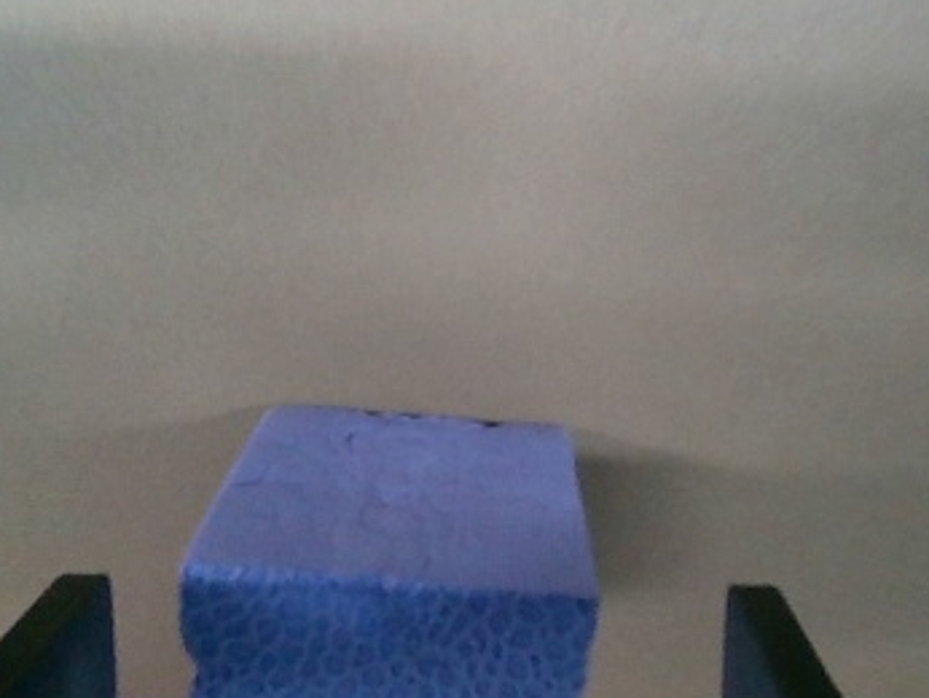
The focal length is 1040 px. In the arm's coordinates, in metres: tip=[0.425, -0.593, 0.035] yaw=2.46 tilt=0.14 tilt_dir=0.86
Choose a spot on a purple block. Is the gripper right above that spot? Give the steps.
Purple block: pixel (390, 621)
Where the gripper would land: (421, 638)
Gap right in the image: about -0.003 m
Gap up in the image: about 0.015 m
Image right, in the arm's axes = (cos(yaw), sin(yaw)) = (cos(2.46), sin(2.46)) = (-0.777, 0.630)
Image up, in the arm's axes = (-sin(yaw), cos(yaw)) = (-0.630, -0.777)
Move = gap right * image right + gap up * image up = -0.003 * (-0.777, 0.630) + 0.015 * (-0.630, -0.777) = (-0.007, -0.014) m
New position = tip + move = (0.425, -0.593) + (-0.007, -0.014) = (0.418, -0.607) m
Length of the move = sqrt((-0.007)^2 + (-0.014)^2) = 0.016 m
Lined up (within 0.02 m)? 0.016 < 0.02, so yes
